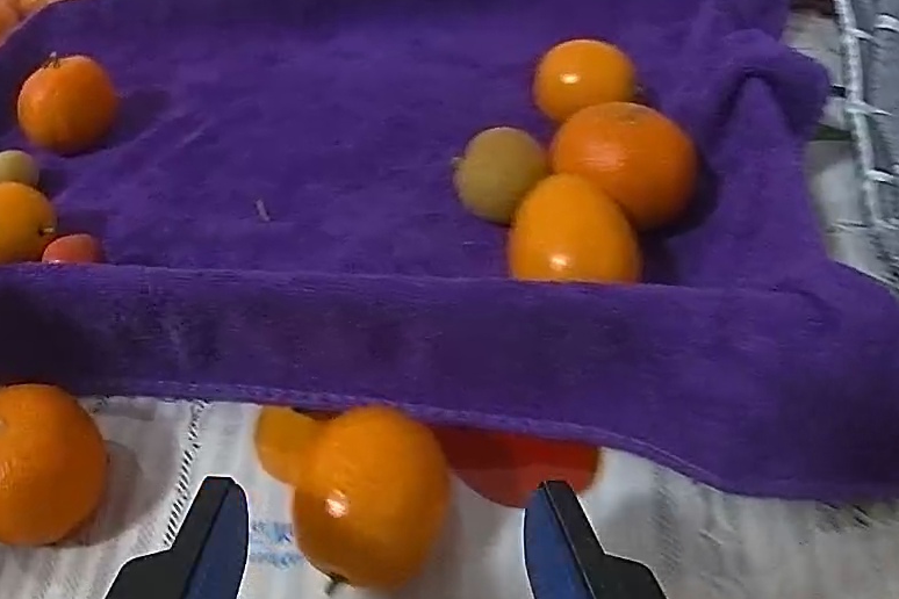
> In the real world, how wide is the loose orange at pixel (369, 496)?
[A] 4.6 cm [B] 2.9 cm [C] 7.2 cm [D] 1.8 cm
B
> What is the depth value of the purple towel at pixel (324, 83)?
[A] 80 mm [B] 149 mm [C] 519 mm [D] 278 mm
D
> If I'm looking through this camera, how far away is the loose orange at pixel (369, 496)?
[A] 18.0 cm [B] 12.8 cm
B
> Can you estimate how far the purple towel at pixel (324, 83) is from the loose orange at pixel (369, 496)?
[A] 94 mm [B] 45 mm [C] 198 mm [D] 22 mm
C
